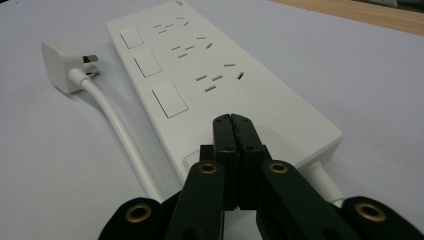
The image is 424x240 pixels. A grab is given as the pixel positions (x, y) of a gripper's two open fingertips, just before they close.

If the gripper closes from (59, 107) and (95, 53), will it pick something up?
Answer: Yes

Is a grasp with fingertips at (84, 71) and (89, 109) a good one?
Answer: No

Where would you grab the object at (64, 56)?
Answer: [[78, 112], [119, 89]]

